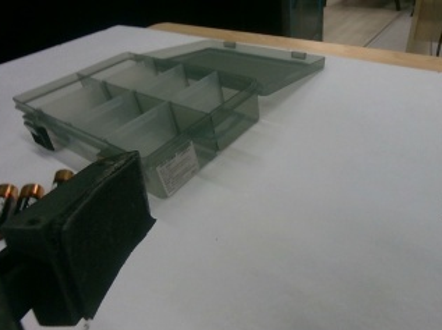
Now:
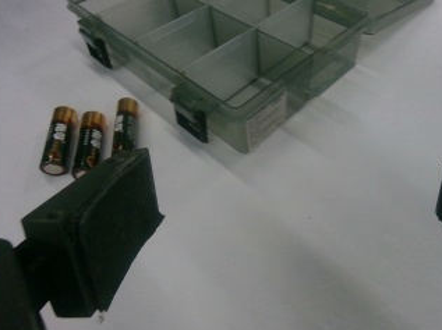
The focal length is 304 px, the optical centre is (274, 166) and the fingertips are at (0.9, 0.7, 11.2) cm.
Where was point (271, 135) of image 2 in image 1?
[187, 182]
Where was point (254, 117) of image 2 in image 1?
[164, 165]
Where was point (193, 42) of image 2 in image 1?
[122, 119]
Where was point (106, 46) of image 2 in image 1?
[48, 132]
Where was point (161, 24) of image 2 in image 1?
[92, 108]
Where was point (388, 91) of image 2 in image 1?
[286, 135]
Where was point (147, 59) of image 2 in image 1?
[78, 135]
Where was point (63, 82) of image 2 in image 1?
[8, 167]
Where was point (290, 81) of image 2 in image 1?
[194, 135]
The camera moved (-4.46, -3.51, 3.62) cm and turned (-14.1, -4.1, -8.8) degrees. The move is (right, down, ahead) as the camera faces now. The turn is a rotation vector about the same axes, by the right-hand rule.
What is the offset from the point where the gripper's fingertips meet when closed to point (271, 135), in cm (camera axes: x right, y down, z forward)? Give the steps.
Same point in image 1: (187, 182)
Lens distortion: small
With the camera's turn undone = (187, 182) rotated by (14.1, 4.1, 8.8) degrees = (213, 95)
Parallax in x = 213 - 271 = -58 px
Pixels from centre = 213 - 274 = -61 px
Depth = (focal length · move right - pixels from centre · move ahead) / parallax = (304 · (-4.46) - (-61) · 3.62) / (-58) = (-1355.84 - (-220.82)) / (-58) = -1135.02 / (-58) = 19.6 cm
Right of the camera = (x - centre x) · depth / focal length = (271 - 274) · 19.6 / 304 = -0.2 cm
Down from the camera = (y - centre y) · depth / focal length = (135 - 166) · 19.6 / 304 = -2.0 cm
From the fingertips = (right, down, depth) - fingertips = (-0.2, -2.0, 19.6) - (0.9, 0.7, 11.2) = (-1.1, -2.7, 8.4) cm
Between the fingers? no
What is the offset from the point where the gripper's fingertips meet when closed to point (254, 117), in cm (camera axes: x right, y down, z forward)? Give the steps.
Same point in image 1: (164, 165)
Lens distortion: small
With the camera's turn undone = (164, 165) rotated by (14.1, 4.1, 8.8) degrees = (192, 74)
Parallax in x = 192 - 254 = -62 px
Pixels from centre = 192 - 274 = -82 px
Depth = (focal length · move right - pixels from centre · move ahead) / parallax = (304 · (-4.46) - (-82) · 3.62) / (-62) = (-1355.84 - (-296.84)) / (-62) = -1059 / (-62) = 17.1 cm
Right of the camera = (x - centre x) · depth / focal length = (254 - 274) · 17.1 / 304 = -1.1 cm
Down from the camera = (y - centre y) · depth / focal length = (117 - 166) · 17.1 / 304 = -2.8 cm
From the fingertips = (right, down, depth) - fingertips = (-1.1, -2.8, 17.1) - (0.9, 0.7, 11.2) = (-2.0, -3.5, 5.9) cm
Between the fingers? no
